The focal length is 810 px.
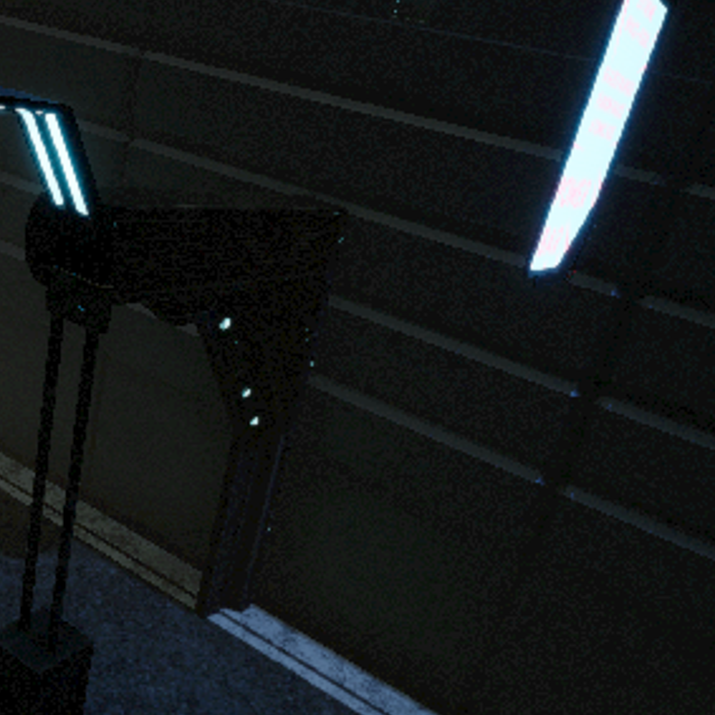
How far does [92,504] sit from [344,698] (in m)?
4.72

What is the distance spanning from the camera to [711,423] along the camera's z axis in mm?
7279

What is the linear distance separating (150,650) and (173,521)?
229cm

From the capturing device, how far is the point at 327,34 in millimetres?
8603

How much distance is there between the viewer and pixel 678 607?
7.49 meters

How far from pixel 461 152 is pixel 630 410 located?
9.23 ft

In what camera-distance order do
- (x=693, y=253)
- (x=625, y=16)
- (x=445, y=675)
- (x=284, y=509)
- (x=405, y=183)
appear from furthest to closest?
1. (x=284, y=509)
2. (x=445, y=675)
3. (x=405, y=183)
4. (x=693, y=253)
5. (x=625, y=16)

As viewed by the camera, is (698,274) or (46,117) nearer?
(46,117)

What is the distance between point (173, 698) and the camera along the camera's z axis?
789cm

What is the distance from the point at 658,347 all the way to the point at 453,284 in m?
1.93

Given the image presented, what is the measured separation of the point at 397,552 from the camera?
29.5ft

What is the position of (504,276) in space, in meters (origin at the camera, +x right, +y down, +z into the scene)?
(1.32, -0.70, 7.86)

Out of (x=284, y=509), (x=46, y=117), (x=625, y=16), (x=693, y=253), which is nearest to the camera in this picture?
(x=46, y=117)

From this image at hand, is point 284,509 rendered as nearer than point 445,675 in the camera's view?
No

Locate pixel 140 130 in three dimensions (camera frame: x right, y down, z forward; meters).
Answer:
(-2.60, -2.62, 9.70)

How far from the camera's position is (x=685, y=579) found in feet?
24.4

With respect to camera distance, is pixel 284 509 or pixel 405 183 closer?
pixel 405 183

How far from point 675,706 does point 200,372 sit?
6.19m

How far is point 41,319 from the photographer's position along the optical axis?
10845mm

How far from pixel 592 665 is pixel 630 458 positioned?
228 cm

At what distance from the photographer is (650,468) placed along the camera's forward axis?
7.46 meters

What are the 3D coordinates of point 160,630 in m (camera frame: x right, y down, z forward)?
(-2.30, 3.18, 8.86)

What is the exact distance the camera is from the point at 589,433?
7.67 m
